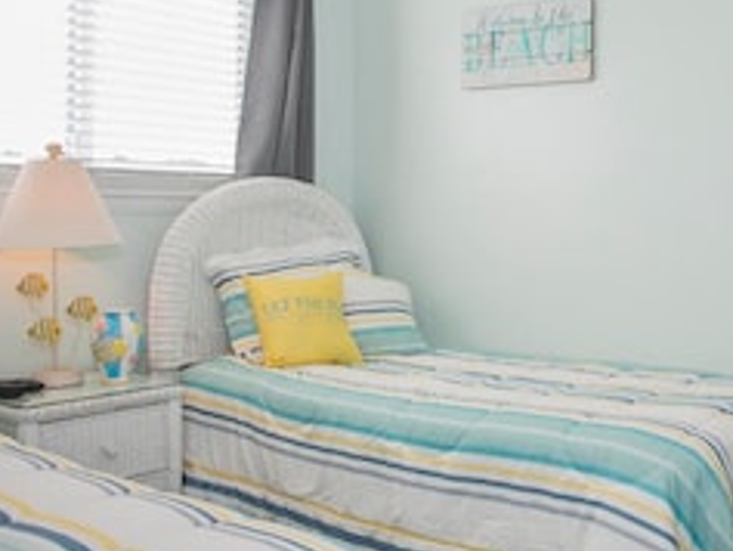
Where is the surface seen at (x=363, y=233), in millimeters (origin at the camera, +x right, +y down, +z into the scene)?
(7, -200, 4629)

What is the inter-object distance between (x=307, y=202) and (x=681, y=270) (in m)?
1.63

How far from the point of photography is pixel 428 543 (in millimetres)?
2649

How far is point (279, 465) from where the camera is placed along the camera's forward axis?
3.14 metres

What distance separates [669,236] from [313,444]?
4.95ft

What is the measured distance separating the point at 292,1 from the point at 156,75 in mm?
668

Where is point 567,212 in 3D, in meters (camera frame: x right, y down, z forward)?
(0.82, -0.26, 3.83)

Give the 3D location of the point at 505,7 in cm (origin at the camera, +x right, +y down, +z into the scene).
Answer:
(59, -112, 399)

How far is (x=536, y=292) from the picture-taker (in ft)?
13.0

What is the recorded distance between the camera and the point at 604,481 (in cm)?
229

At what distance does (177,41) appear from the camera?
404 cm

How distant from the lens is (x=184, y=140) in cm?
410

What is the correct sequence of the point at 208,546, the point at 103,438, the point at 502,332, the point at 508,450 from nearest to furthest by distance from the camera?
the point at 208,546 < the point at 508,450 < the point at 103,438 < the point at 502,332

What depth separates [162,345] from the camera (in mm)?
3767

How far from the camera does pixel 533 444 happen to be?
8.15 ft

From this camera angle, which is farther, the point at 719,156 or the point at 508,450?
the point at 719,156

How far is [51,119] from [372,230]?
4.89 feet

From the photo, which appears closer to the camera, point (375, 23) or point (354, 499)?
point (354, 499)

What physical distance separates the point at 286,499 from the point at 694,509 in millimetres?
1361

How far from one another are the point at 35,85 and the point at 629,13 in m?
2.16

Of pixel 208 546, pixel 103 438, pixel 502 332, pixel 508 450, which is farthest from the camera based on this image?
pixel 502 332

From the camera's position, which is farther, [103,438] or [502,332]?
[502,332]

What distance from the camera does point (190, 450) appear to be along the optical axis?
3.53 metres
